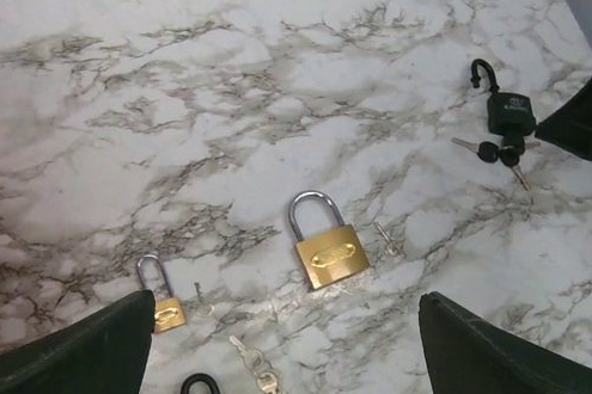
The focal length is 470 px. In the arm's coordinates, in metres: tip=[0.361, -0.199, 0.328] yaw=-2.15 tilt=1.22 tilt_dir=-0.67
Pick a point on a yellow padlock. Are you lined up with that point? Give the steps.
Yellow padlock: pixel (168, 312)
Going straight down, the gripper lands at: (212, 371)
Offset right in the image ≈ -0.044 m
Offset up in the image ≈ 0.051 m
Image right, in the arm's axes = (cos(yaw), sin(yaw)) = (cos(-2.15), sin(-2.15)) = (-0.547, -0.837)
Image up, in the arm's axes = (-sin(yaw), cos(yaw)) = (0.837, -0.547)
Move = offset right * image right + offset up * image up = -0.044 * (-0.547, -0.837) + 0.051 * (0.837, -0.547) = (0.067, 0.009) m
New position = tip + move = (0.361, -0.199) + (0.067, 0.009) = (0.428, -0.190) m
Length of the move = sqrt(0.067^2 + 0.009^2) = 0.068 m
Lined up (within 0.02 m)? 0.068 >= 0.02, so no
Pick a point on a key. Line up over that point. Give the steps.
Key: pixel (267, 380)
Going straight down, the gripper lands at: (212, 371)
Offset right in the image ≈ 0.051 m
Offset up in the image ≈ -0.007 m
Image right, in the arm's axes = (cos(yaw), sin(yaw)) = (cos(-2.15), sin(-2.15)) = (-0.547, -0.837)
Image up, in the arm's axes = (-sin(yaw), cos(yaw)) = (0.837, -0.547)
Move = offset right * image right + offset up * image up = 0.051 * (-0.547, -0.837) + (-0.007) * (0.837, -0.547) = (-0.034, -0.039) m
New position = tip + move = (0.361, -0.199) + (-0.034, -0.039) = (0.327, -0.238) m
Length of the move = sqrt((-0.034)^2 + (-0.039)^2) = 0.052 m
Lined up to begin with (within 0.02 m)? 0.052 >= 0.02, so no
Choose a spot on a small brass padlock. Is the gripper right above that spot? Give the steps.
Small brass padlock: pixel (333, 254)
Going straight down, the gripper lands at: (212, 371)
Offset right in the image ≈ 0.111 m
Offset up in the image ≈ 0.116 m
Image right, in the arm's axes = (cos(yaw), sin(yaw)) = (cos(-2.15), sin(-2.15)) = (-0.547, -0.837)
Image up, in the arm's axes = (-sin(yaw), cos(yaw)) = (0.837, -0.547)
Move = offset right * image right + offset up * image up = 0.111 * (-0.547, -0.837) + 0.116 * (0.837, -0.547) = (0.036, -0.156) m
New position = tip + move = (0.361, -0.199) + (0.036, -0.156) = (0.397, -0.355) m
Length of the move = sqrt(0.036^2 + (-0.156)^2) = 0.160 m
Lined up (within 0.02 m)? 0.160 >= 0.02, so no
